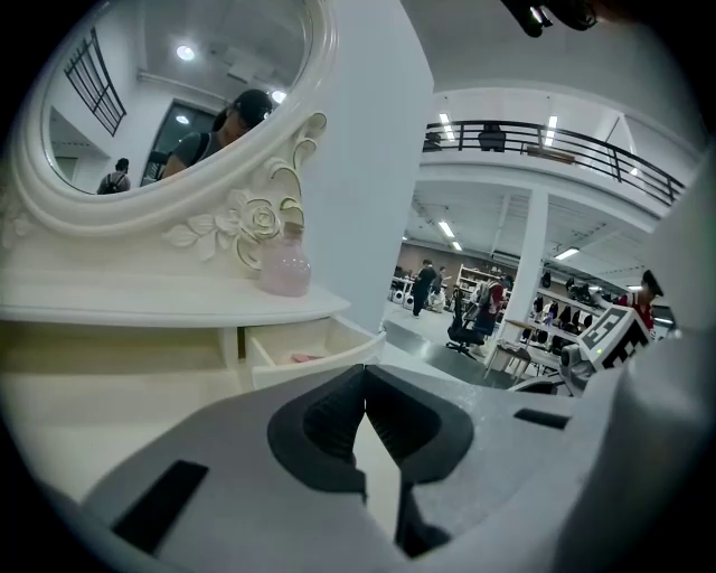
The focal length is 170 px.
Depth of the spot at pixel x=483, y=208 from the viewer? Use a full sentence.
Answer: In this image, the depth of the spot at pixel x=483, y=208 is roughly 2.620 m.
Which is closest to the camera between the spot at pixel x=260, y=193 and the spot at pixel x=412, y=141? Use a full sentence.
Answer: When the spot at pixel x=260, y=193 and the spot at pixel x=412, y=141 are compared by distance to the camera, the closer is the spot at pixel x=260, y=193.
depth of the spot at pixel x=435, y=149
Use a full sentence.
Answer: The z-distance from the camera to the spot at pixel x=435, y=149 is 2.388 m.
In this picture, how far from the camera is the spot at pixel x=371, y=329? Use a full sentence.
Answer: The photo places the spot at pixel x=371, y=329 at a depth of 0.691 m.
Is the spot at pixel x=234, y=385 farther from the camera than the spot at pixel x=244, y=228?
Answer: No.
